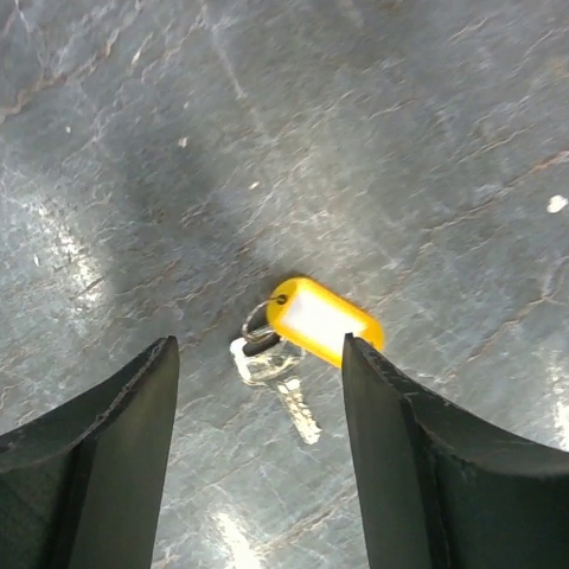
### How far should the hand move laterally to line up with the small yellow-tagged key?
0.7 inches right

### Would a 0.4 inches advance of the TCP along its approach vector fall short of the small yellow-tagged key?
Yes

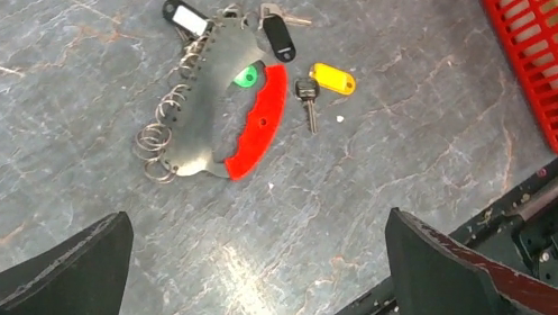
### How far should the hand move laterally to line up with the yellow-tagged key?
2.6 inches right

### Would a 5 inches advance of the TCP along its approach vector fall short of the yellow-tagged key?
Yes

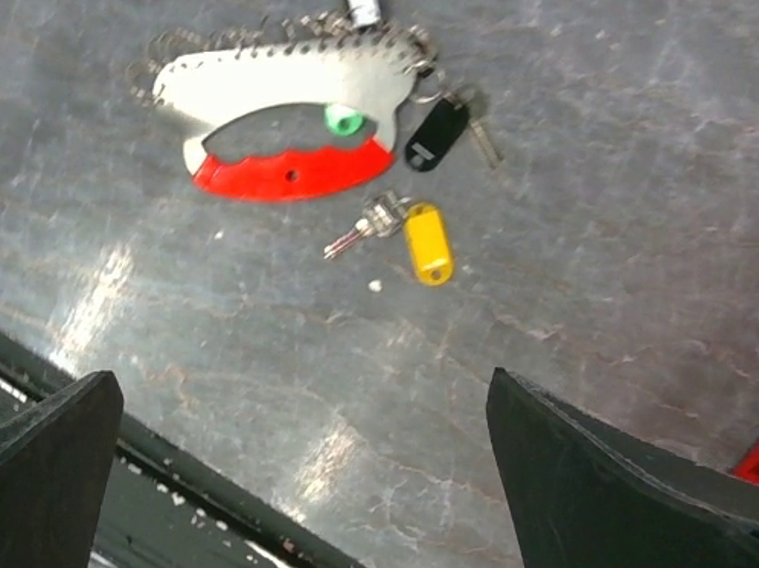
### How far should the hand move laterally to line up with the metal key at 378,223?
1.7 inches right

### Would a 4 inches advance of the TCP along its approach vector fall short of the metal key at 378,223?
Yes

